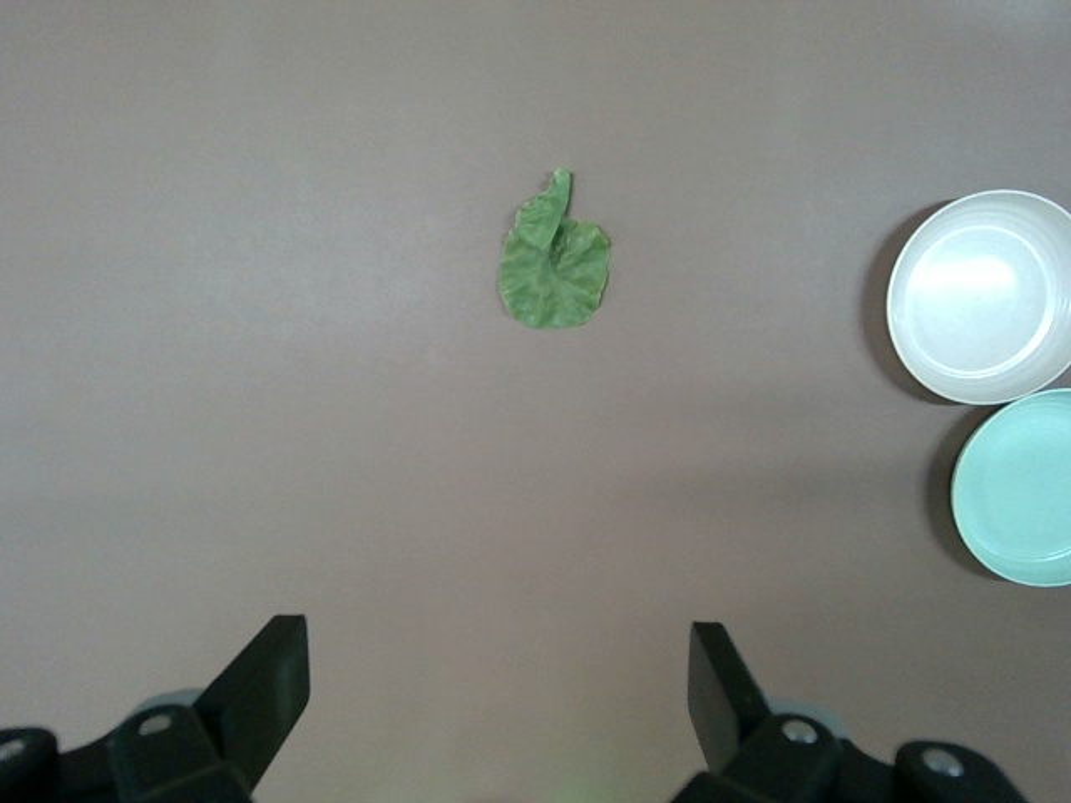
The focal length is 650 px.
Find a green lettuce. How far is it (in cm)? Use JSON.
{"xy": [554, 266], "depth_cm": 62.3}
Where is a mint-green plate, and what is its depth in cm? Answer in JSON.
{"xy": [1021, 489], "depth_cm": 63.8}
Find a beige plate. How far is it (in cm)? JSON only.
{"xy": [981, 295], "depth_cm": 61.6}
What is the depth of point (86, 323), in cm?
64.3
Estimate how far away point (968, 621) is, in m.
0.669
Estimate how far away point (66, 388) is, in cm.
65.2
